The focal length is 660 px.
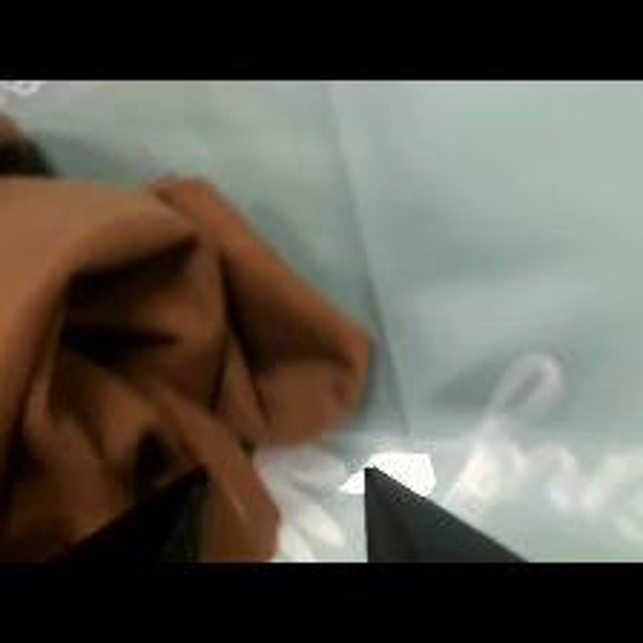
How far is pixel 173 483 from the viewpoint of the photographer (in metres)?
0.176

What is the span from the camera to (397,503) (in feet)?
0.538

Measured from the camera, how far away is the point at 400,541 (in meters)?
0.157

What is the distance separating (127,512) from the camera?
6.12 inches

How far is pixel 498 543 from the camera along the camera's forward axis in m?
0.139
